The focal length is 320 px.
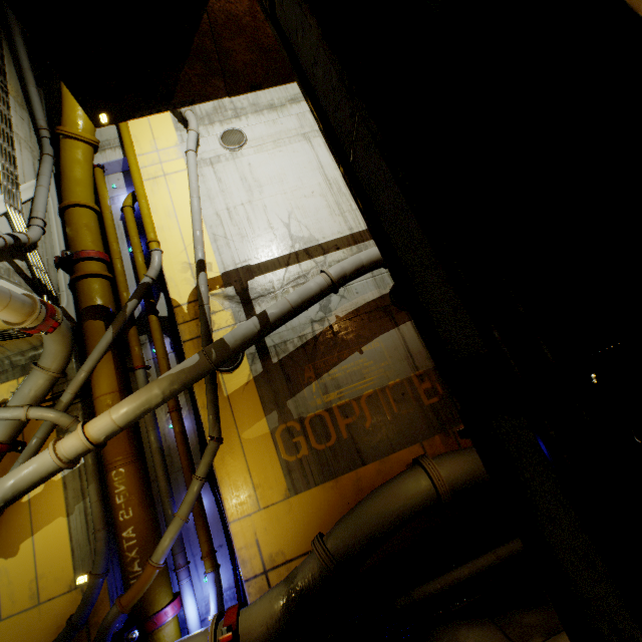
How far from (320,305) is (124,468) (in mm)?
5459

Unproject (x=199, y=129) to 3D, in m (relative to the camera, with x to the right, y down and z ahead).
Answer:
(-3.69, -5.78, 9.71)

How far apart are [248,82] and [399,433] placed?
23.5 ft

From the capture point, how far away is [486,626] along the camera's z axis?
4.17 metres

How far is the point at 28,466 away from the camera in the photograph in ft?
18.5

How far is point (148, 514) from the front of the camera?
6477 millimetres

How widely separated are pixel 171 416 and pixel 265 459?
2334 mm

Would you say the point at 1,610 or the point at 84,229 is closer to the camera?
the point at 1,610

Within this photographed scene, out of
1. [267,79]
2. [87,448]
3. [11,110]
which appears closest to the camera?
[267,79]

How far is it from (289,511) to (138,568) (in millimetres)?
2918

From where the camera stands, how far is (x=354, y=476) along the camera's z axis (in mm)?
6859

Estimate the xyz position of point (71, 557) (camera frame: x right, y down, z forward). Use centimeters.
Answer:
(-486, 460, 625)

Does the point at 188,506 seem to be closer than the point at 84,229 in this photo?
Yes

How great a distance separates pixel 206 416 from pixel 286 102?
31.7 ft

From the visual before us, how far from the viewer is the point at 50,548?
6289mm

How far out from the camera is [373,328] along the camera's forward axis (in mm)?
7914

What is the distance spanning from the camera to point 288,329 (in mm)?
7836

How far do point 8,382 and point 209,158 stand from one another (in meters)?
7.51

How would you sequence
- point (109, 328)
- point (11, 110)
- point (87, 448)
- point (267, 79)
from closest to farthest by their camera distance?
point (267, 79), point (87, 448), point (109, 328), point (11, 110)

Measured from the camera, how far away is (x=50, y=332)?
19.7 feet

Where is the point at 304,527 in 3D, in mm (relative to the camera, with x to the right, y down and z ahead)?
(-337, 4199, 6539)

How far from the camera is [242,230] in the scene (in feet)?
28.4

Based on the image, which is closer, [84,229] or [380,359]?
[380,359]
